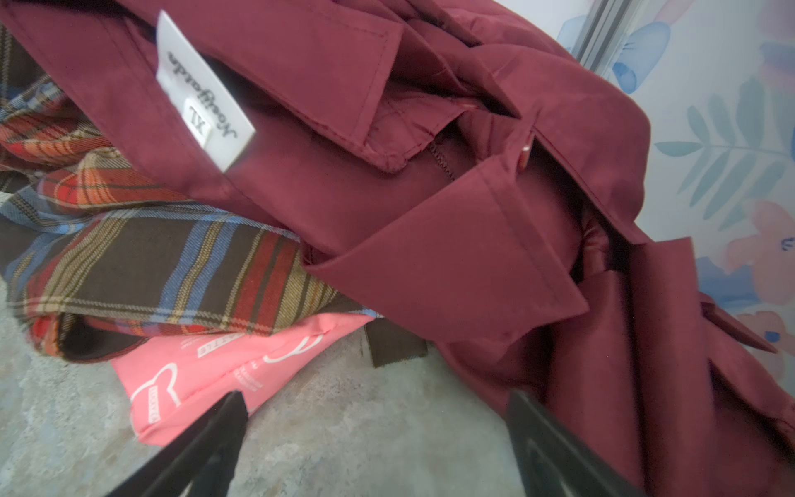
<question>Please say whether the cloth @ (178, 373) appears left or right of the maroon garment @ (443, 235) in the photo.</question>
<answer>left</answer>
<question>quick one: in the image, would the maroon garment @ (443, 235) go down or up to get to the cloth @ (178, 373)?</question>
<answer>down</answer>
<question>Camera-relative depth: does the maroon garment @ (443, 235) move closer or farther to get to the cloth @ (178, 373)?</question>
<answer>farther</answer>
